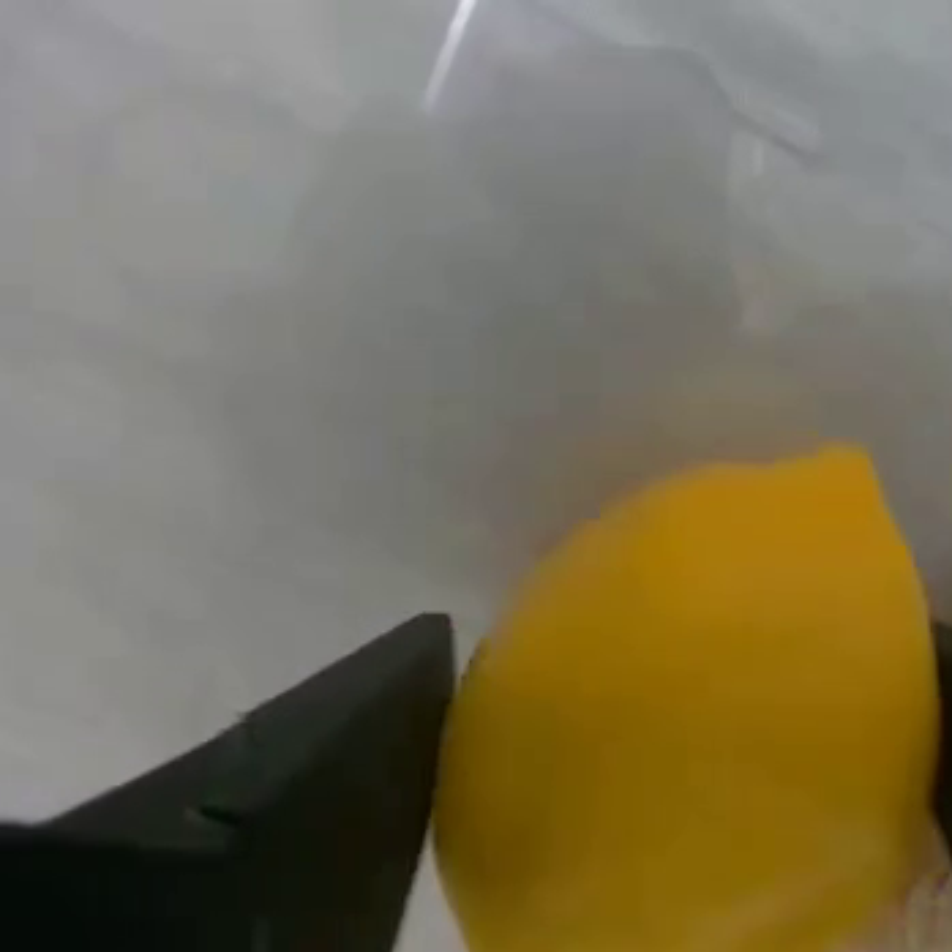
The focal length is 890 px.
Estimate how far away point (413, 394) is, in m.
0.118
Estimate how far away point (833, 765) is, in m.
0.088
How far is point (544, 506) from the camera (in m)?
0.125
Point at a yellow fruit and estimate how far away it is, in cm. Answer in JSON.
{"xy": [694, 735], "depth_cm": 8.5}
